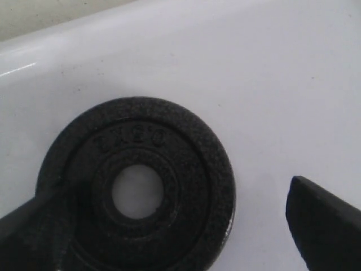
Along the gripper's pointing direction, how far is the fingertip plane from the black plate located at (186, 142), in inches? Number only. 0.3
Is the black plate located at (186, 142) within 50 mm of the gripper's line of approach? yep
